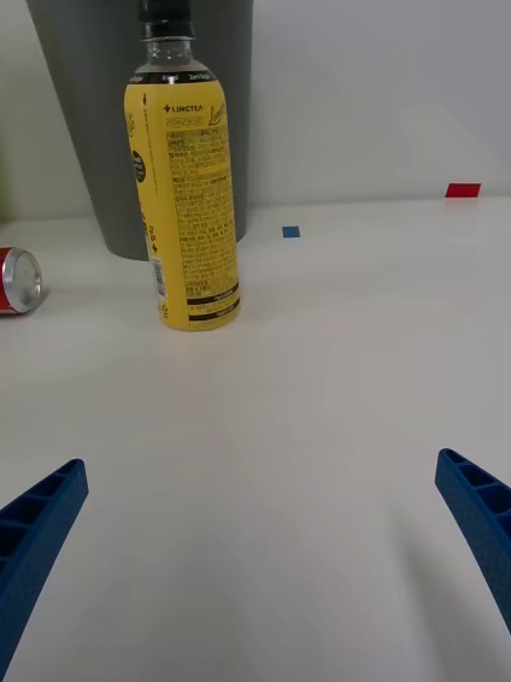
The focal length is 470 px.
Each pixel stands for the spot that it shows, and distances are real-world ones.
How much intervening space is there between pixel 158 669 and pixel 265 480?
3.47 inches

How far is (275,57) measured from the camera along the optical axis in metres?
0.524

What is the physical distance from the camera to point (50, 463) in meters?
0.242

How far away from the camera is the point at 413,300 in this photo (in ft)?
1.231

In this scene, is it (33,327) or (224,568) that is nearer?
(224,568)

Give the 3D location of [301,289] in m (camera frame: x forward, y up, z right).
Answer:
(0.401, 0.044, 0.039)

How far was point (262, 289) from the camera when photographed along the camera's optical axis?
404 millimetres

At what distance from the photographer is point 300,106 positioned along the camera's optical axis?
55.5 cm

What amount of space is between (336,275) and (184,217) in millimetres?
171

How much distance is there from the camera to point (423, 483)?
0.721 feet

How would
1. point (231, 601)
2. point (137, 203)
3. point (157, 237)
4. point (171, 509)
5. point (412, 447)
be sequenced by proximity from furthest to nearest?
point (137, 203) > point (157, 237) > point (412, 447) > point (171, 509) > point (231, 601)

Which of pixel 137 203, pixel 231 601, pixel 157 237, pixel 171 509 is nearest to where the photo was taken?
pixel 231 601

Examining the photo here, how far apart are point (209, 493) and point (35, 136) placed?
1.736 ft

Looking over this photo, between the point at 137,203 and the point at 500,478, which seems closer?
the point at 500,478

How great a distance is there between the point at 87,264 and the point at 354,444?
342 millimetres

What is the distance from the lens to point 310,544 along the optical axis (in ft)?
0.645

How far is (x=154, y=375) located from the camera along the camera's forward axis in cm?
30.4

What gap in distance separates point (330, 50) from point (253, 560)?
0.539 meters

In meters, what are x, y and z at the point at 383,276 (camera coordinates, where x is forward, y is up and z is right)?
(0.418, 0.058, 0.114)

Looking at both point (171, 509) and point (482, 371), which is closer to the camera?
point (171, 509)

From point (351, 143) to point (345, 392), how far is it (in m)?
0.413

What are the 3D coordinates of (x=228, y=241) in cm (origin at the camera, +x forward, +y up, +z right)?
(32.6, 6.9, -1.9)

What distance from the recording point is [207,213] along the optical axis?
0.304m
